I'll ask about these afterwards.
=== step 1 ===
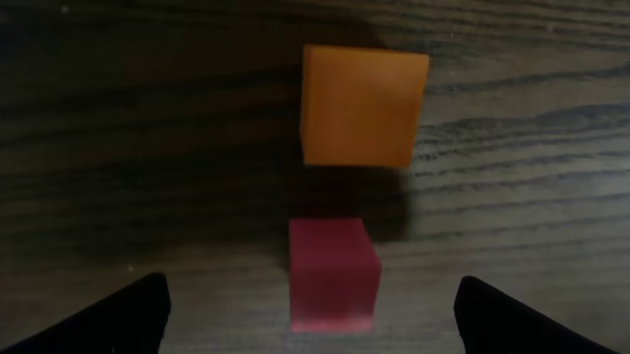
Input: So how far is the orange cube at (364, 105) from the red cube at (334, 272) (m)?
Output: 0.045 m
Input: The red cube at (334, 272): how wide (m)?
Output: 0.025 m
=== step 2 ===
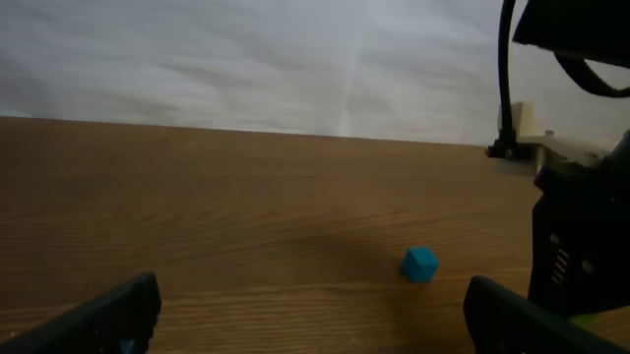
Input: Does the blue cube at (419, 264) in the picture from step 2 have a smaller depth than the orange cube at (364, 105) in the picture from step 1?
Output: No
